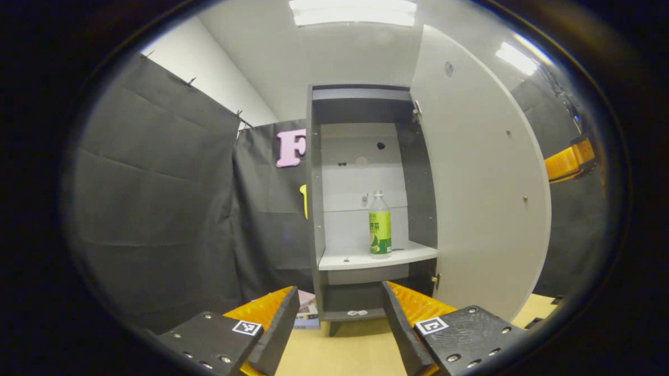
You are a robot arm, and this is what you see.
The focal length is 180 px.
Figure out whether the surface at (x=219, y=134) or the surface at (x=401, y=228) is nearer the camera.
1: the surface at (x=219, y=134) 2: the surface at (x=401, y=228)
2
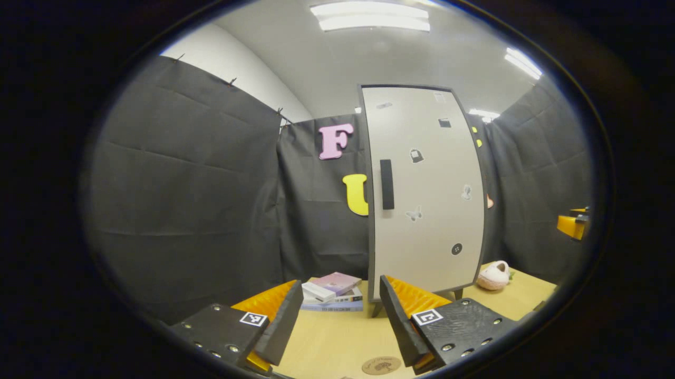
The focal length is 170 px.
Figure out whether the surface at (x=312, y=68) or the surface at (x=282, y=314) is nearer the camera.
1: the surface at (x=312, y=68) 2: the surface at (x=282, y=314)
2
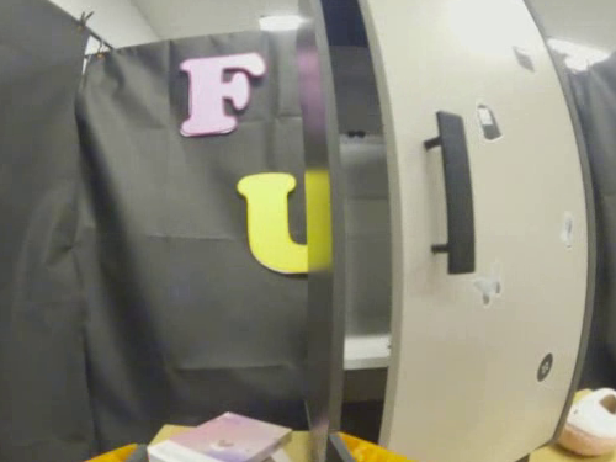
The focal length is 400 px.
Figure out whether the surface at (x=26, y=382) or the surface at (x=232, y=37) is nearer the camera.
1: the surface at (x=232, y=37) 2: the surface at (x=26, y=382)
2
